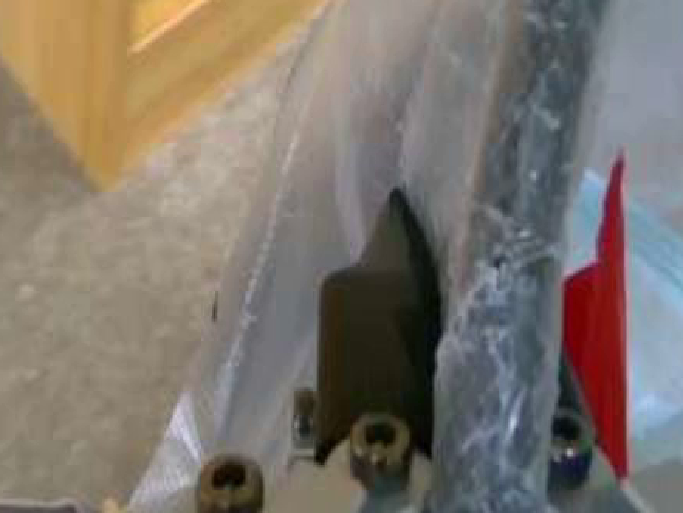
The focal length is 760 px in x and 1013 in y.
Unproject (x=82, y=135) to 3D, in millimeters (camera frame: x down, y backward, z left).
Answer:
(-57, -475, 162)

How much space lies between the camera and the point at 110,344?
0.452 metres

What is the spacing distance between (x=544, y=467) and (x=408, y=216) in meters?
0.046

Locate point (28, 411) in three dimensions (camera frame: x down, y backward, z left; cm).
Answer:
(6.5, -42.0, 17.4)

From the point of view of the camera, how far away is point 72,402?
430mm

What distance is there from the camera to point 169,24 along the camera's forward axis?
44.4cm

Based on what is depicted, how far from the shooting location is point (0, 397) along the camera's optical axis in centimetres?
41.9

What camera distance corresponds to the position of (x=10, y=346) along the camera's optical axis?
432 mm

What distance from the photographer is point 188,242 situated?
49.6 cm

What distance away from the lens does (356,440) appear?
0.099 metres

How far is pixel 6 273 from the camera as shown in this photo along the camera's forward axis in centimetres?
44.8

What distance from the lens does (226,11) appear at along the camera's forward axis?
0.489 m

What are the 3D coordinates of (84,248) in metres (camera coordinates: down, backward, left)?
(-0.003, -0.470, 0.160)
